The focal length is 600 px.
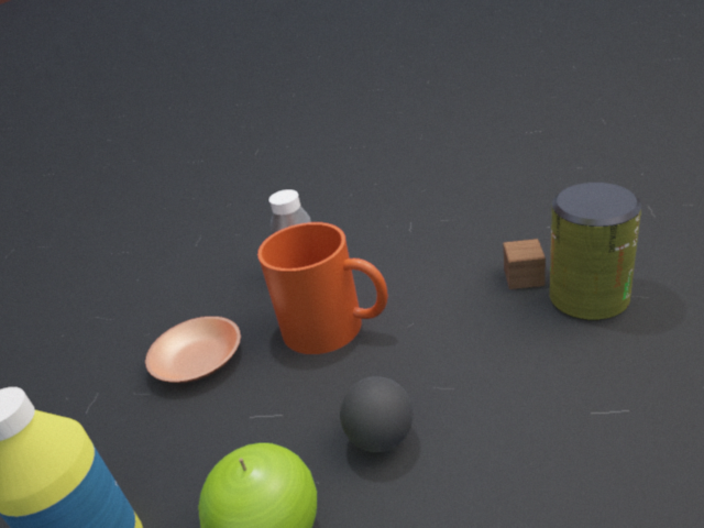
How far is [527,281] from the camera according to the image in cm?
59.8

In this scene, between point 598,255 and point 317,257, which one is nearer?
point 598,255

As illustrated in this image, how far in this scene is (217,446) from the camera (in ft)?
1.643

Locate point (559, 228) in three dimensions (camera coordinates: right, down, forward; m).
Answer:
(0.182, -0.031, 0.516)

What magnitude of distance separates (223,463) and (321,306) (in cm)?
18.3

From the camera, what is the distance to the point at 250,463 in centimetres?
38.9

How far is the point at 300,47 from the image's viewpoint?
1.597m

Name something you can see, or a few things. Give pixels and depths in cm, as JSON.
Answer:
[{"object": "bottle", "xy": [44, 469], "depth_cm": 36.1}, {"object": "bowl", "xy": [193, 349], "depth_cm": 60.6}, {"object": "mug", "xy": [316, 289], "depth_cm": 53.4}, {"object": "can", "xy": [593, 250], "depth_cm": 50.1}]

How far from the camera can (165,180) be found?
0.987m

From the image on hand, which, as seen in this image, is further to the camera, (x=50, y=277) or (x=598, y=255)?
(x=50, y=277)

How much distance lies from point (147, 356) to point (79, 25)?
2336 mm

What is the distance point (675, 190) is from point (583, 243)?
0.969ft

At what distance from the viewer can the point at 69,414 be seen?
1.849 ft

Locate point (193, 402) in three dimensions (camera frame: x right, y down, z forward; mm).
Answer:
(-144, 125, 549)

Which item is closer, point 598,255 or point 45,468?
point 45,468

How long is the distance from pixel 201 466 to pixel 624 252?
1.296 feet

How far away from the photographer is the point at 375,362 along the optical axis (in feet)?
1.808

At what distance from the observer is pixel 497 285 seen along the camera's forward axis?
616 mm
